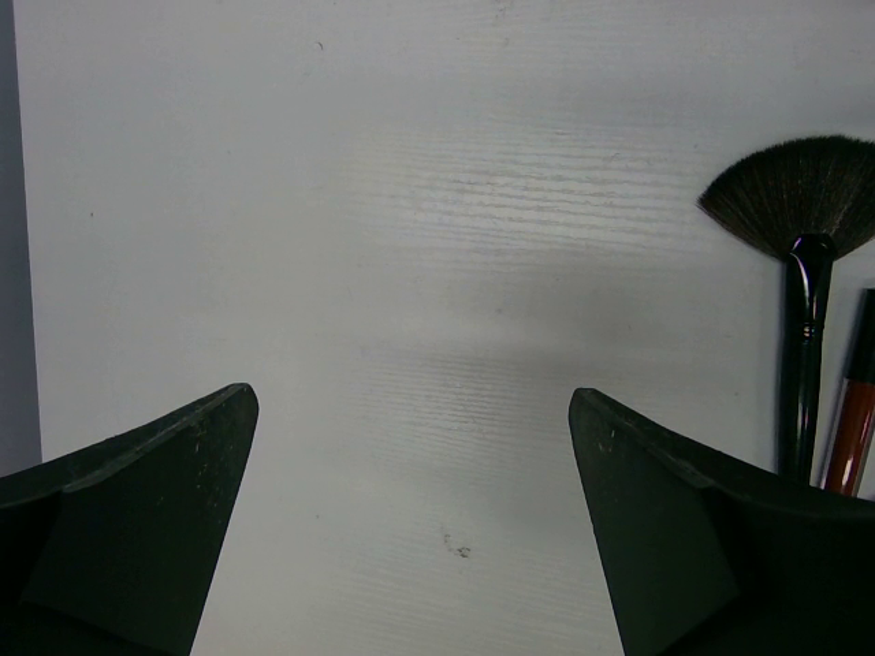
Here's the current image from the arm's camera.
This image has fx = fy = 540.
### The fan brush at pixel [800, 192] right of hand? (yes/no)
Yes.

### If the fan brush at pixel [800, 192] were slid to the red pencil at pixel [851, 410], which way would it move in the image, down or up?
Down.

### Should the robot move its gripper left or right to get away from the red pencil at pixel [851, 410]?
Left.

